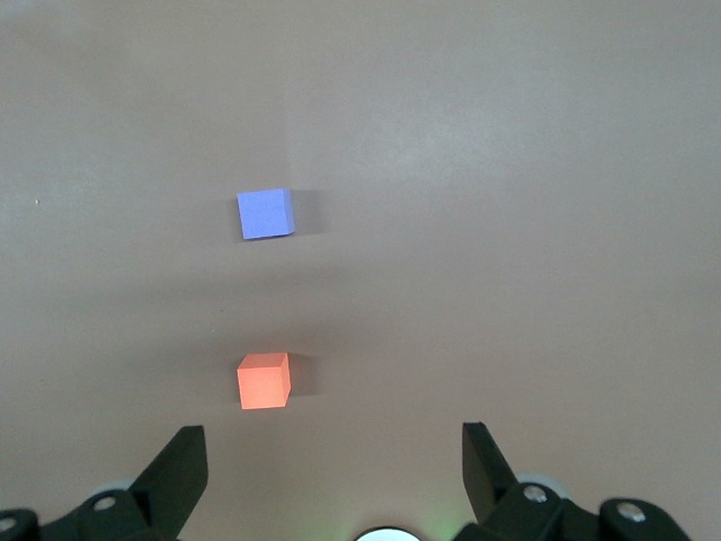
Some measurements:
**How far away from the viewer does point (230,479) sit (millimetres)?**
approximately 703 millimetres

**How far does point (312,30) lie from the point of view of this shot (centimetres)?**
approximately 58.5 centimetres

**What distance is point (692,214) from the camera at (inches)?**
approximately 24.6 inches

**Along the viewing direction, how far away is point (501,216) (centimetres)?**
approximately 62.7 centimetres

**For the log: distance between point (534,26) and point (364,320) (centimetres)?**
approximately 47.0 centimetres

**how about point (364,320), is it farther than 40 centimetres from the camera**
yes

